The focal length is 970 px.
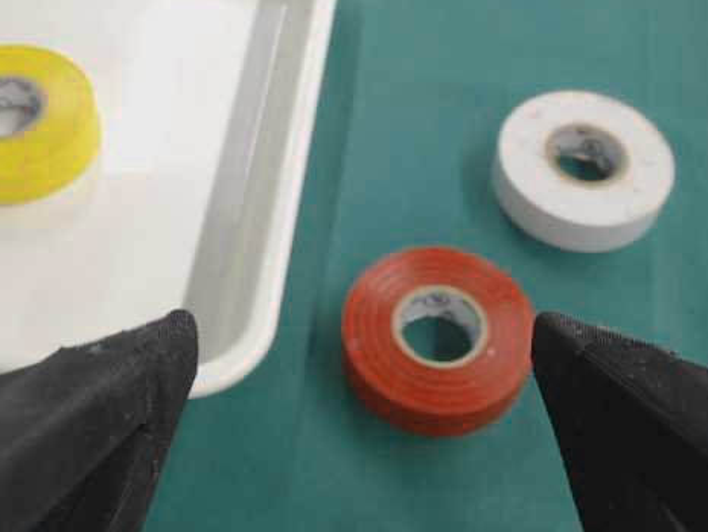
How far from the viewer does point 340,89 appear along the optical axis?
454 mm

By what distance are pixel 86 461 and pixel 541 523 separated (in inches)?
10.09

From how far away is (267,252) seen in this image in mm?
348

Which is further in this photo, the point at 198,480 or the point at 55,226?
the point at 55,226

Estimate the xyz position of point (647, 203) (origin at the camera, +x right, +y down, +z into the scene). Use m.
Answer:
(0.122, -0.026, 0.404)

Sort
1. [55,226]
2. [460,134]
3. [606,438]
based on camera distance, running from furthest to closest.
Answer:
[460,134], [55,226], [606,438]

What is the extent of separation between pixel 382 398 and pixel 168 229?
11.9 centimetres

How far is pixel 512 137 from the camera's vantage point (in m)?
0.420

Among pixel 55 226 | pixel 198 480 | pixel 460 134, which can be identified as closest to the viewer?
pixel 198 480

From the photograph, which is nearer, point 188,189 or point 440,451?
point 440,451

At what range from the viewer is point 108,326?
37.2 centimetres

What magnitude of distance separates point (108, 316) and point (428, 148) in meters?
0.160

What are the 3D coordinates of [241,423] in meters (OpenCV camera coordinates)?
(-0.041, 0.058, 0.354)

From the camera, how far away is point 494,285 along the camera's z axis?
1.228 feet

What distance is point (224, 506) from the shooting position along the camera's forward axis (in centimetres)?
33.6

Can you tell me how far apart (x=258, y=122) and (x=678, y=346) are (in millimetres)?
203

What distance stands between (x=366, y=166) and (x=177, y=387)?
0.284 meters

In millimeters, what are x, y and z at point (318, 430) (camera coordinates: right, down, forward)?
(-13, 61, 355)

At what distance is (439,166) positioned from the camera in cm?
43.2

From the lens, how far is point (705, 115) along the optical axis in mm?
463

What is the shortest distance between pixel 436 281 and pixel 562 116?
0.109m

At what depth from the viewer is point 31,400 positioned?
0.369 ft

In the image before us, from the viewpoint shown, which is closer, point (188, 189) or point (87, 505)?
point (87, 505)
